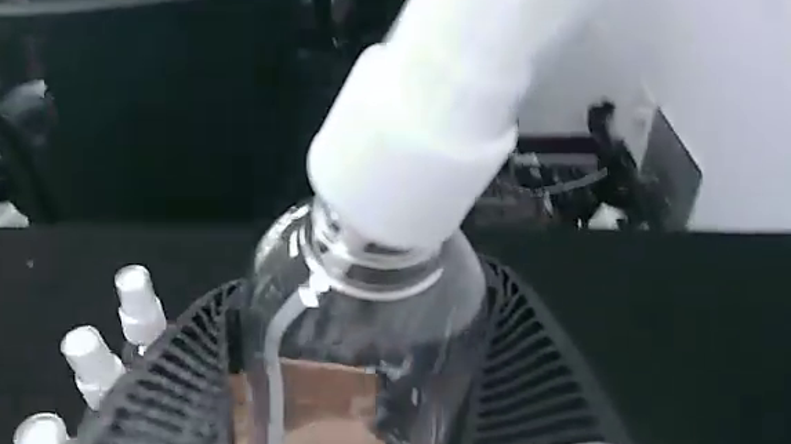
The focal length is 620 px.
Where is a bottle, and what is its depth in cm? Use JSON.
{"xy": [142, 319], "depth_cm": 35.0}
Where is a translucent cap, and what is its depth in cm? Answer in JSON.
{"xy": [416, 137], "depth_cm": 7.8}
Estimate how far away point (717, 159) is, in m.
0.898
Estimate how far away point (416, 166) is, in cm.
8.0
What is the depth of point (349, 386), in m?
0.101
